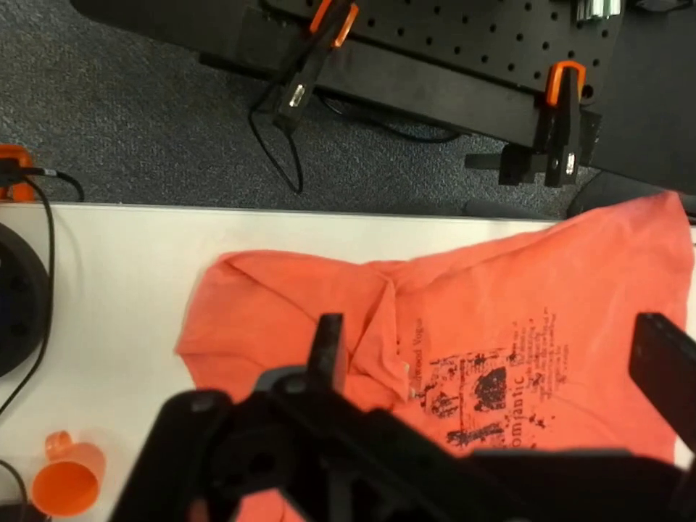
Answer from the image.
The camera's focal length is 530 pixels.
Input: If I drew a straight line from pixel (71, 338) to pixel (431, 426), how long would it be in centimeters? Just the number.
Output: 38.1
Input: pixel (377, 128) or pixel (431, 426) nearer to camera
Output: pixel (431, 426)
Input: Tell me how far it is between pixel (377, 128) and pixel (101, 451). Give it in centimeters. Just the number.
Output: 98.2
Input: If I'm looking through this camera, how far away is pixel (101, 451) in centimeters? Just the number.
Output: 55.8
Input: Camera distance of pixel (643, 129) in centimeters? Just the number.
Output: 50.9
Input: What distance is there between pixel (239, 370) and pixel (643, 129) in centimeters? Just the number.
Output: 47.1
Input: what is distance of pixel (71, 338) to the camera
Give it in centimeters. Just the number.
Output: 53.3
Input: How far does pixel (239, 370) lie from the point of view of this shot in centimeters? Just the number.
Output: 54.8
